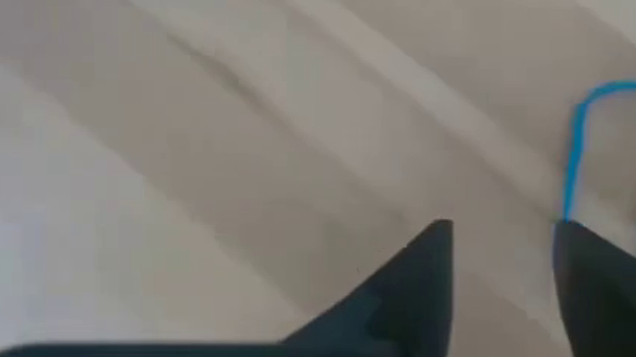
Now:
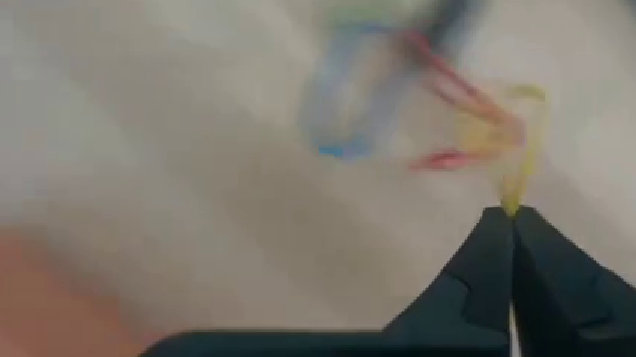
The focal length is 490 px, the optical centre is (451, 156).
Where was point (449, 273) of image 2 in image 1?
on the gripper
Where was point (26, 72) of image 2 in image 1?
[170, 247]
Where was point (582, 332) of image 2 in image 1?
on the gripper
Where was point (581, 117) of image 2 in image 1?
out of view
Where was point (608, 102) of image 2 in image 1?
out of view
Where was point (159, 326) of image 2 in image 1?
out of view
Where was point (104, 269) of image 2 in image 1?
out of view
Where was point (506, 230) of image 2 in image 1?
on the gripper
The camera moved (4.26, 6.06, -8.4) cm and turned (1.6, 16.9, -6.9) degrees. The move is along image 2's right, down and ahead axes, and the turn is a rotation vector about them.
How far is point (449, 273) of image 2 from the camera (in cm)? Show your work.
In image 1: it moves with the camera, so can't triangulate
Depth ~ 7.4 cm
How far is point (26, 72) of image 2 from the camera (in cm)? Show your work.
In image 1: (170, 247)
Lens distortion: too large to triangulate
Depth ~ 22.2 cm
